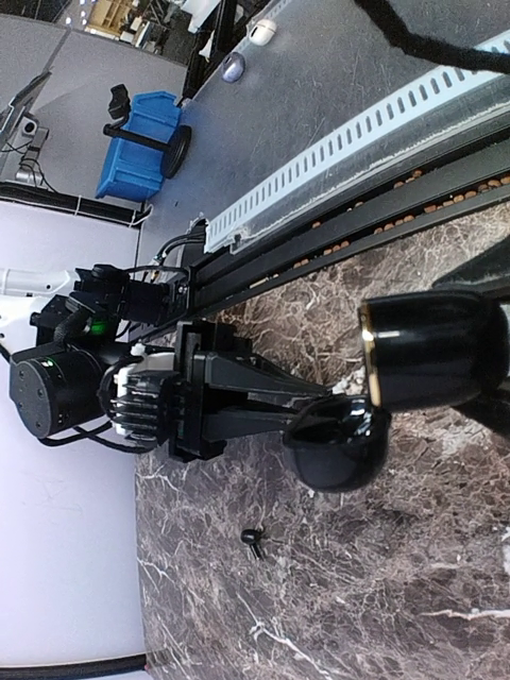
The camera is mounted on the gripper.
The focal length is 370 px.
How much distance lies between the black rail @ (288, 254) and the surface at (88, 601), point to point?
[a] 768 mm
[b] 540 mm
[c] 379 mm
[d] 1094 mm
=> [a]
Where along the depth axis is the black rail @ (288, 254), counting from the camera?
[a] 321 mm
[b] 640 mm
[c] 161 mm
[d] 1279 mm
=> [a]
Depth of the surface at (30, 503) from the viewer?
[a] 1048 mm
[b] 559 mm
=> [b]
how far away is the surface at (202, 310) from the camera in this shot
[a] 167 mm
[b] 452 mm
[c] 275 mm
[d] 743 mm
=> [b]
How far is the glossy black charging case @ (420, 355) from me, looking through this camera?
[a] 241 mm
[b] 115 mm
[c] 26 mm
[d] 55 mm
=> [d]
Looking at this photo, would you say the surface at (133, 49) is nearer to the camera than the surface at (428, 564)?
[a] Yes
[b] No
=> [b]
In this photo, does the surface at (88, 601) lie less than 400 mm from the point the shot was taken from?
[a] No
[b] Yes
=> [a]
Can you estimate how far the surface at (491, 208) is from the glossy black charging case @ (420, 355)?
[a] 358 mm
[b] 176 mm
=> [b]
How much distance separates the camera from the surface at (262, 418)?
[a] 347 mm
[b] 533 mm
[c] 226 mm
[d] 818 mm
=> [c]
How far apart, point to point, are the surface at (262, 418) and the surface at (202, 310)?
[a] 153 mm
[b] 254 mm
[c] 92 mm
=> [b]
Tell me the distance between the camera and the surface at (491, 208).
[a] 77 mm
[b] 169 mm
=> [b]
